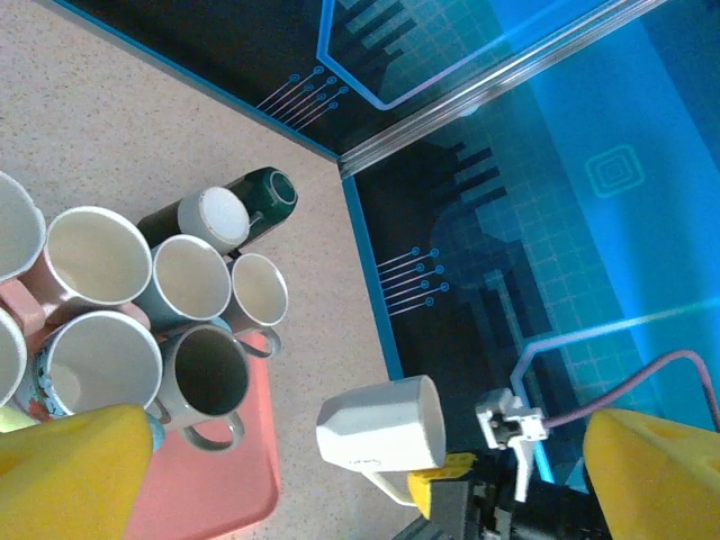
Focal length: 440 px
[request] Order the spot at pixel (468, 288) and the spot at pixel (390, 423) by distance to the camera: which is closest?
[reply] the spot at pixel (390, 423)
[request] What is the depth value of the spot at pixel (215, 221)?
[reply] approximately 0.452 metres
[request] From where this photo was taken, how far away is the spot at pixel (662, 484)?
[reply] approximately 0.070 metres
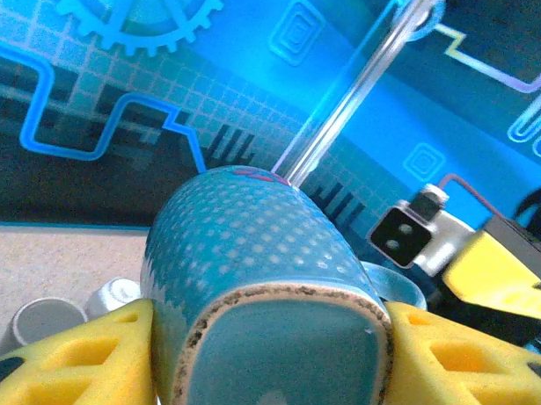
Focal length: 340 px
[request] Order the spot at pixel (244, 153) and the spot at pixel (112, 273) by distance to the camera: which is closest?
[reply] the spot at pixel (112, 273)
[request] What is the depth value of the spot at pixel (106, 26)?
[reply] approximately 0.497 metres
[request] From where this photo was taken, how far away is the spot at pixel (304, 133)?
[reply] approximately 0.930 metres
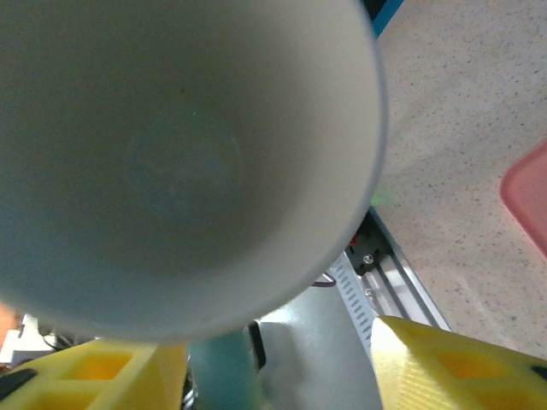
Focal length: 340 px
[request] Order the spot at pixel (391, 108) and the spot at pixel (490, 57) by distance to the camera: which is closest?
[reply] the spot at pixel (490, 57)
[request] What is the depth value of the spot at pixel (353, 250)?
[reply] approximately 0.533 metres
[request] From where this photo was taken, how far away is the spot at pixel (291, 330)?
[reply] approximately 0.632 metres
